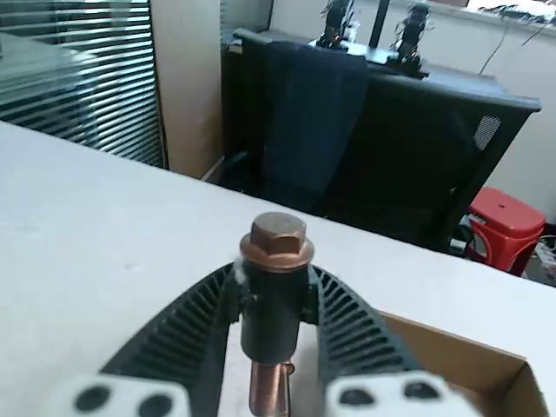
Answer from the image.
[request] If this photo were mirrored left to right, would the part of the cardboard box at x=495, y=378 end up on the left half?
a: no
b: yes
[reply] b
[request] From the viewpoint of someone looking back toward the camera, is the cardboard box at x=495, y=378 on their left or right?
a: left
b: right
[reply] a
